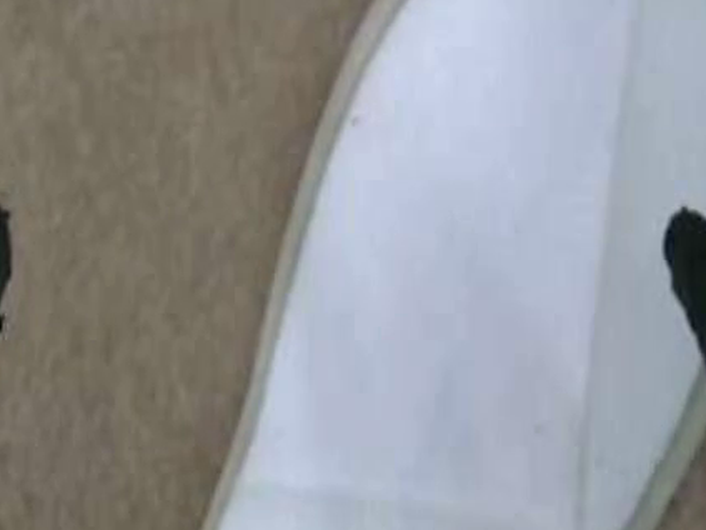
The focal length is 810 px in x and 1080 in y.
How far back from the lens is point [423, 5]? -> 20.8cm
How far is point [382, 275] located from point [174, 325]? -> 6.1cm
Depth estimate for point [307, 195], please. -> 21.5cm
